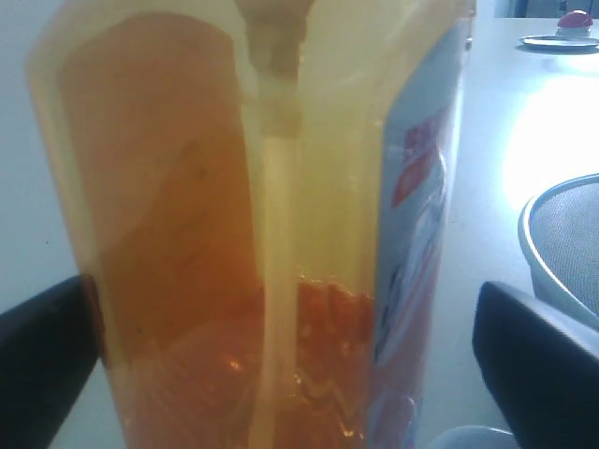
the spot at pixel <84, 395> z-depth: 0.262 m
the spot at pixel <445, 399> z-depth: 0.244 m
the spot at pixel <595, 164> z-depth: 0.498 m
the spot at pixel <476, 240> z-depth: 0.376 m
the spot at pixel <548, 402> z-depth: 0.092 m
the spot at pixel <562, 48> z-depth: 1.078 m
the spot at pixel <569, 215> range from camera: 0.283 m
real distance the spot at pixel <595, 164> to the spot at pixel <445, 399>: 0.379 m
